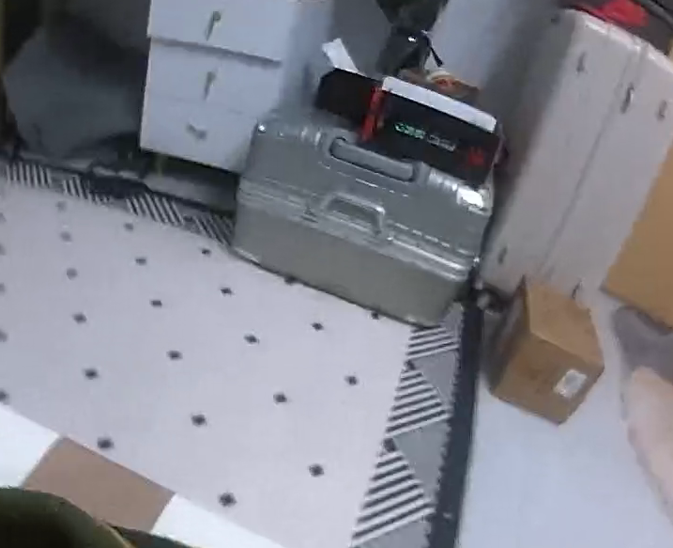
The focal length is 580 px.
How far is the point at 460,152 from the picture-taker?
3.186ft

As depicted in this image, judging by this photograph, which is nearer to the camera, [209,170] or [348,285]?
[348,285]

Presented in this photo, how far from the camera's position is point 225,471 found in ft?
2.439

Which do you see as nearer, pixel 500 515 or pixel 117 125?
pixel 500 515

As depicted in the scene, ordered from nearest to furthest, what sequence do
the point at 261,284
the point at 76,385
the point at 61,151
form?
the point at 76,385, the point at 261,284, the point at 61,151

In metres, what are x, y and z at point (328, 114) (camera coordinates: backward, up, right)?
(-1.087, 0.310, -0.004)

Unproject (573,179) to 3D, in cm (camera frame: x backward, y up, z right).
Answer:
(-108.2, 21.2, 47.5)

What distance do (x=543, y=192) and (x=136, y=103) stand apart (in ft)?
3.200

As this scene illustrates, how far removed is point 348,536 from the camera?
0.721 metres

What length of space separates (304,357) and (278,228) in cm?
26.4

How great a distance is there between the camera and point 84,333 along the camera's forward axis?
34.51 inches

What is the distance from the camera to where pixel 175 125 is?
1.320m

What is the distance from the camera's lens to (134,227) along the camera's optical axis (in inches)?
46.41

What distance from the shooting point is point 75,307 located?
0.920 meters

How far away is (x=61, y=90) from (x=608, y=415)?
1.544 metres

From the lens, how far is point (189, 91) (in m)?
1.270

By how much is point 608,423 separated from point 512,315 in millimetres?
335

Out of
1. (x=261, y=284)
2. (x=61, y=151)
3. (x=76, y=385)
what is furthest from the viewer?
(x=61, y=151)

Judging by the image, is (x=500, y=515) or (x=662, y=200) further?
(x=662, y=200)

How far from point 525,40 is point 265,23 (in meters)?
0.701

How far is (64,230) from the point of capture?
1108 mm

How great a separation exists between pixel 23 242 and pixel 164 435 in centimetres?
56.3

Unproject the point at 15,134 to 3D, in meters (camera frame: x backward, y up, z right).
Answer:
(-1.442, 0.451, -0.871)
